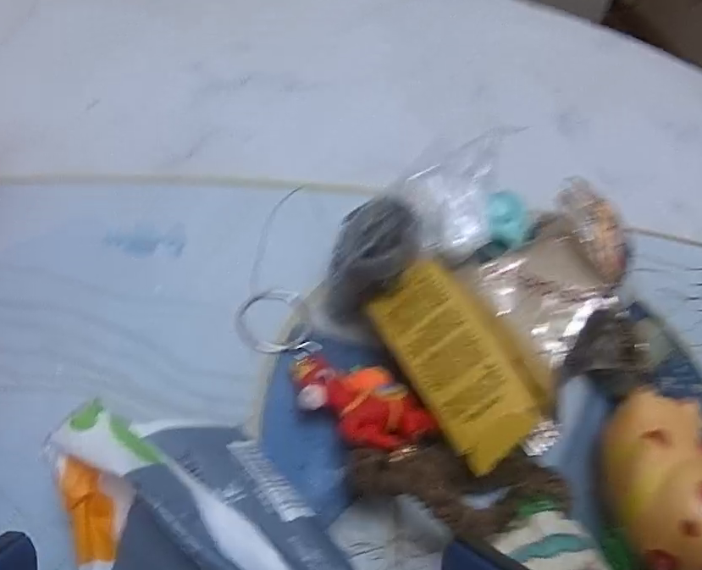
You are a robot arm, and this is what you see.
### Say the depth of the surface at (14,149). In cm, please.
29 cm

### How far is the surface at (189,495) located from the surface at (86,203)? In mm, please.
174 mm

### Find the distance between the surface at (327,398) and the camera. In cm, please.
22 cm

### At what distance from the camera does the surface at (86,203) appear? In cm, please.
27 cm

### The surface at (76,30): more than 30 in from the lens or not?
no

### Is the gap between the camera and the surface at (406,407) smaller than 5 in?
no

